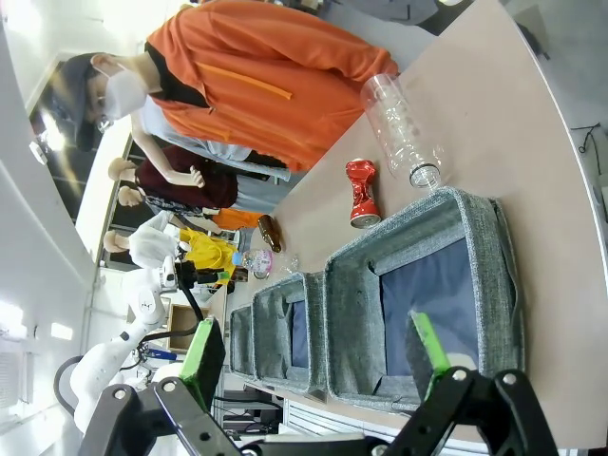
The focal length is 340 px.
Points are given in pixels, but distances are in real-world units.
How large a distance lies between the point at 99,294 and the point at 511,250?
19.129 feet

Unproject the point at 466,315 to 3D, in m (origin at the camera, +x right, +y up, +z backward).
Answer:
(0.189, -0.095, -0.364)

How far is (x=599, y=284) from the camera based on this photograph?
0.227m

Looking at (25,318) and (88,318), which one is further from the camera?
(88,318)

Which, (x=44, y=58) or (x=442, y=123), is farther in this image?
(x=44, y=58)

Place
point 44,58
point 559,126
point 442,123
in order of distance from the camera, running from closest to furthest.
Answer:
1. point 559,126
2. point 442,123
3. point 44,58

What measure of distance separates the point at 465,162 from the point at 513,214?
0.362ft

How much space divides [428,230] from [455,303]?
9.8 cm

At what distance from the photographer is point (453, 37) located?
44.9 cm

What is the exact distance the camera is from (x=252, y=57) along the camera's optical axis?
67.7 centimetres

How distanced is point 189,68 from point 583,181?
29.25 inches

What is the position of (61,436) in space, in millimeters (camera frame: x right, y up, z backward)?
(-3036, -2518, -2970)

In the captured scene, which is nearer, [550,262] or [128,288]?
[550,262]

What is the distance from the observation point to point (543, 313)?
0.280 meters

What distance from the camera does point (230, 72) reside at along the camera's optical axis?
684 millimetres

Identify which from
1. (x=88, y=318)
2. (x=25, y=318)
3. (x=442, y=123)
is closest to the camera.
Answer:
(x=442, y=123)

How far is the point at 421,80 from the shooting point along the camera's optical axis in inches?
20.40

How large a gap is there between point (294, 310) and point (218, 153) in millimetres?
817

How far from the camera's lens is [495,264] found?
291 millimetres

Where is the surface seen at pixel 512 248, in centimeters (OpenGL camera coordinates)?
(22.7, -1.5, -32.9)

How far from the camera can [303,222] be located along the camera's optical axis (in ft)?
2.931

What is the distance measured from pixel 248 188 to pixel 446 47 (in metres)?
1.990

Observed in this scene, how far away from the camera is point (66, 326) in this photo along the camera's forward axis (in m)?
3.611
